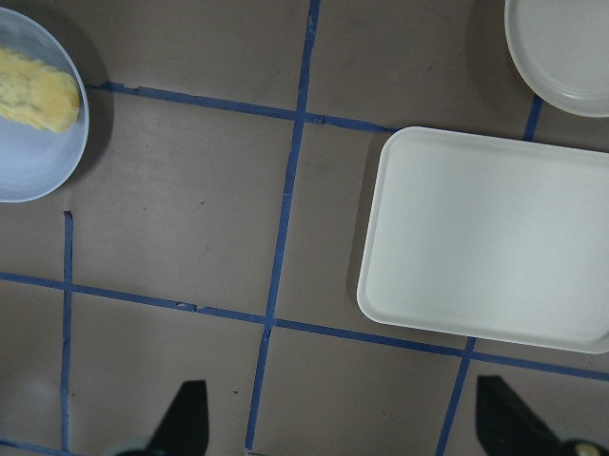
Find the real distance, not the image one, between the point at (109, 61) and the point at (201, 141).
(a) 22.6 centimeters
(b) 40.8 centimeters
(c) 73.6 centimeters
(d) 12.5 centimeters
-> d
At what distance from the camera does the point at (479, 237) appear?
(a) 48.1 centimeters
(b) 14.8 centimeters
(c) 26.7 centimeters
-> a
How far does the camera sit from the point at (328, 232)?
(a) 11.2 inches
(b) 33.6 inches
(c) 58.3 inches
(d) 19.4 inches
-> d
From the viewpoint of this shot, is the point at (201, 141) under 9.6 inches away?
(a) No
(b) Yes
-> a
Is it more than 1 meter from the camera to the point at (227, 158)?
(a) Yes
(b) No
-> b
